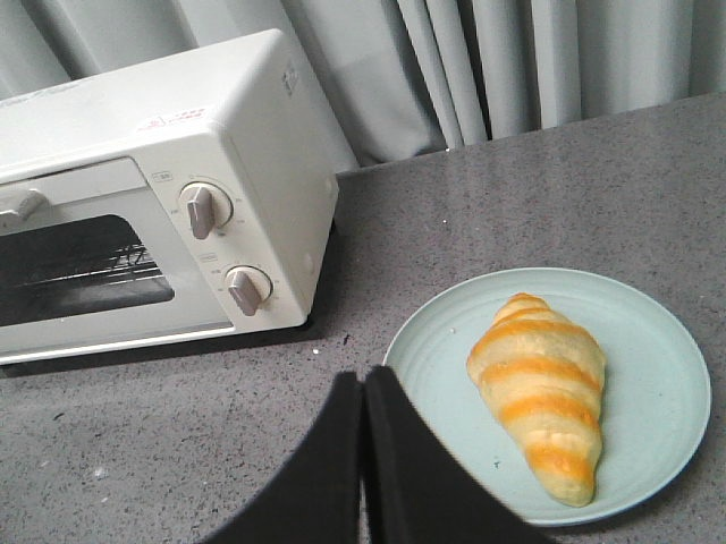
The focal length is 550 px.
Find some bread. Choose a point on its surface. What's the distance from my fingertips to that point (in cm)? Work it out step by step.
Where the fingertips would meet: pixel (370, 410), depth ≈ 11.7 cm
Bread: pixel (535, 367), depth ≈ 33.7 cm
Ahead = object depth − fingertip depth = 33.7 − 11.7 = 22.0 cm
Right of the fingertips ≈ 10.1 cm
Down from the fingertips ≈ 3.3 cm
Distance = √(ahead² + right² + down²) = √(22.0² + 10.1² + 3.3²) = 24.4 cm
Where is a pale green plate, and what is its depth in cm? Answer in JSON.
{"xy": [656, 405], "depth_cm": 34.2}
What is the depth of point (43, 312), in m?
0.50
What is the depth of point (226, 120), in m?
0.37
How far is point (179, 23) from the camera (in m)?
0.66
